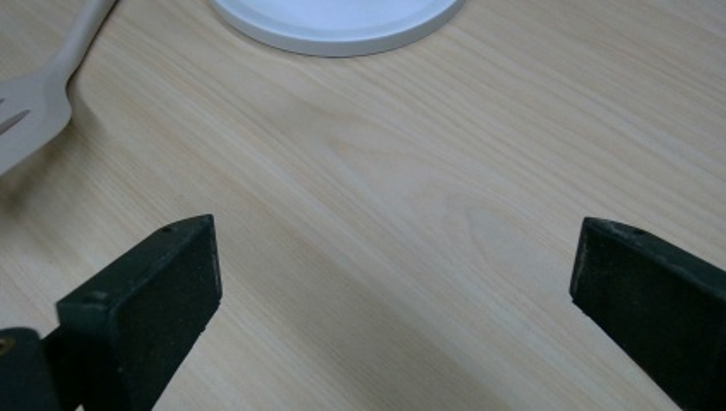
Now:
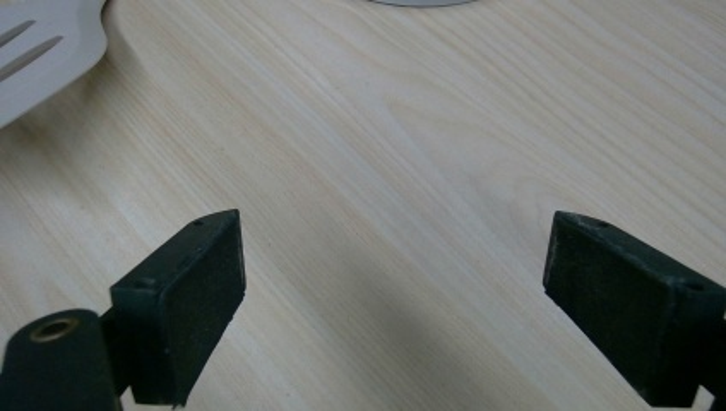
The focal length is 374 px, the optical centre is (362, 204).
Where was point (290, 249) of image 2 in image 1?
[247, 280]
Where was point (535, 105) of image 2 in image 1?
[458, 131]
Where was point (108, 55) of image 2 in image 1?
[73, 122]
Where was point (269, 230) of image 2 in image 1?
[227, 264]
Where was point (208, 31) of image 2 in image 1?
[164, 94]
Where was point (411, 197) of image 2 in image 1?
[355, 222]
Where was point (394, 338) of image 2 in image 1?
[348, 351]
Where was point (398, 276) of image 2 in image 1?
[347, 294]
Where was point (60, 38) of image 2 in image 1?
[28, 112]
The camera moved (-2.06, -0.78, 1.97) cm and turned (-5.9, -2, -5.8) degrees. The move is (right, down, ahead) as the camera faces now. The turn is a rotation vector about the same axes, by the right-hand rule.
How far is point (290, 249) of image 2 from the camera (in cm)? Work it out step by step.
Match in image 1: (247, 280)
Lens distortion: small
With the camera's turn undone = (247, 280) rotated by (5.9, 2, 5.8) degrees = (258, 229)
Disparity in x = 258 − 290 = -32 px
Pixels from centre = 258 − 362 = -104 px
Depth = (focal length × move right − pixels from centre × move ahead) / disparity = (374 × (-2.06) − (-104) × 1.97) / (-32) = (-770.44 − (-204.88)) / (-32) = -565.56 / (-32) = 17.7 cm
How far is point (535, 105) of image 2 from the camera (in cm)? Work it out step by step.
Match in image 1: (458, 131)
Lens distortion: small
With the camera's turn undone = (458, 131) rotated by (5.9, 2, 5.8) degrees = (484, 100)
Disparity in x = 484 − 535 = -51 px
Pixels from centre = 484 − 362 = 122 px
Depth = (focal length × move right − pixels from centre × move ahead) / disparity = (374 × (-2.06) − 122 × 1.97) / (-51) = (-770.44 − 240.34) / (-51) = -1010.78 / (-51) = 19.8 cm
